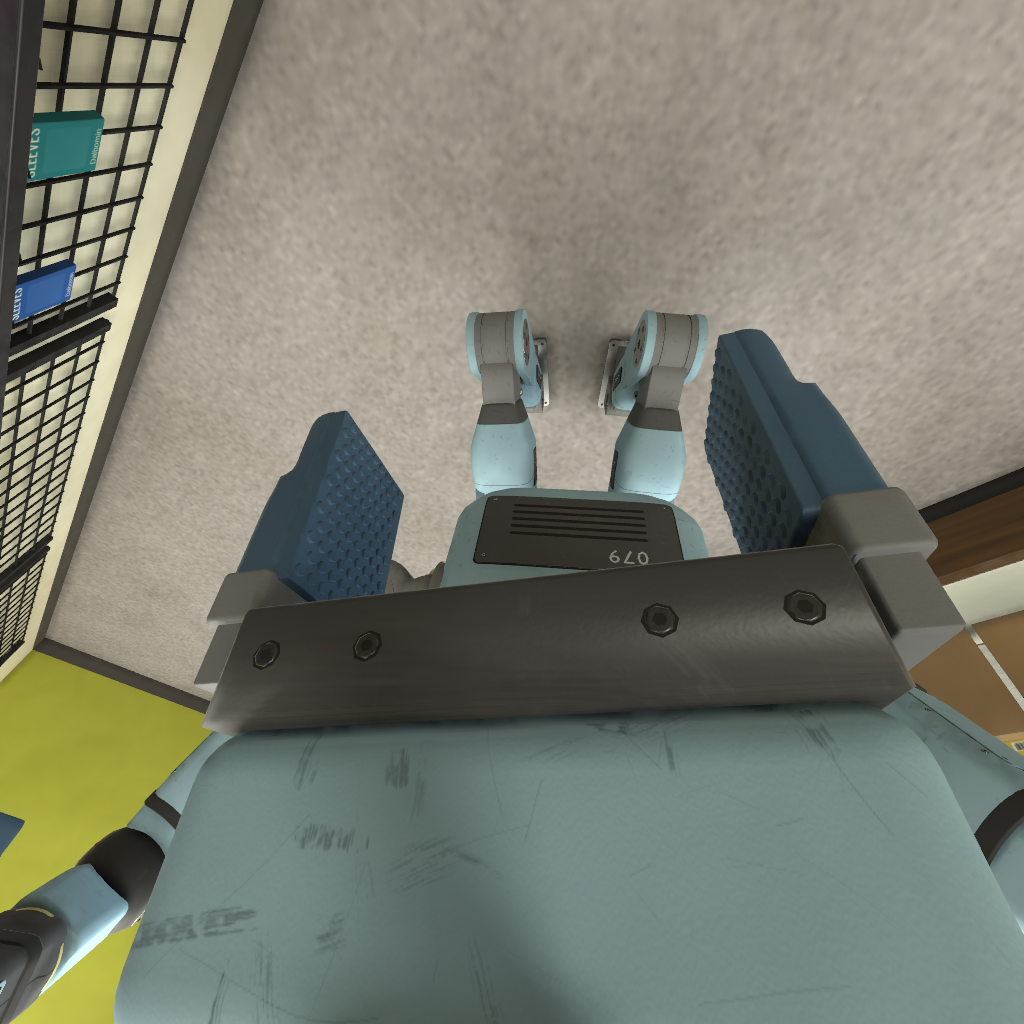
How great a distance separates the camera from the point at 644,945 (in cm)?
4.2

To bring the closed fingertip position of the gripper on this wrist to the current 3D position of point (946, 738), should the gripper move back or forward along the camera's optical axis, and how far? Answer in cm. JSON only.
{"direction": "forward", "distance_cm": 21.2}

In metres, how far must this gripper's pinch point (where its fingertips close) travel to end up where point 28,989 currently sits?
0.653

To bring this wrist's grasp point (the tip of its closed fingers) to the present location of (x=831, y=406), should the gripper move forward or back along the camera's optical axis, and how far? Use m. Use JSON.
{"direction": "back", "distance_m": 0.045}

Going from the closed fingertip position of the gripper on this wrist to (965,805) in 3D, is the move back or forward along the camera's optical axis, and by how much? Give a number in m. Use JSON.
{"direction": "forward", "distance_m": 0.185}

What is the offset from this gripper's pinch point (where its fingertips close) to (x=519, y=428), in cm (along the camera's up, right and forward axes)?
(15.3, 1.0, 83.4)

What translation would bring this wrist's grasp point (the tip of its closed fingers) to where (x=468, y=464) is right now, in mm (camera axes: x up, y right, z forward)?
(161, -175, 1635)

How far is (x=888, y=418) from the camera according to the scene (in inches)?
56.99

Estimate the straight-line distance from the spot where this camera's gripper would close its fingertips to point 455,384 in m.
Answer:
1.479

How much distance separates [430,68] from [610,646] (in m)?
1.399

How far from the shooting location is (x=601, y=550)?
636 millimetres

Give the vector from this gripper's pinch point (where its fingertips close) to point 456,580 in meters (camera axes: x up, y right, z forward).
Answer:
(-0.116, -0.081, 0.485)

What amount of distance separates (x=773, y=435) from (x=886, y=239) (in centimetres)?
152.4

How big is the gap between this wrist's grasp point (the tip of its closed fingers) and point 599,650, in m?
0.081

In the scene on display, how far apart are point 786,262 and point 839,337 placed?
289mm

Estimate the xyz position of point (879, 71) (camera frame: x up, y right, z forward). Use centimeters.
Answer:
(91.1, 76.0, 94.1)

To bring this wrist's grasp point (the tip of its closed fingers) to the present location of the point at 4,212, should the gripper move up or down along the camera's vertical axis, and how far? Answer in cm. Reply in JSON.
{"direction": "up", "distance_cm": 31.6}

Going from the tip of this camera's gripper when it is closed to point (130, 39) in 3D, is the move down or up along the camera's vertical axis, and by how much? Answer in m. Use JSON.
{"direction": "up", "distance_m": 0.776}

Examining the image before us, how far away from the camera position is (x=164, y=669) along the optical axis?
3.423m

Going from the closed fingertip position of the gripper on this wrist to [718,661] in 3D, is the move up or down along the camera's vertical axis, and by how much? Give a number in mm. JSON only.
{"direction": "down", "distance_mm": 42}
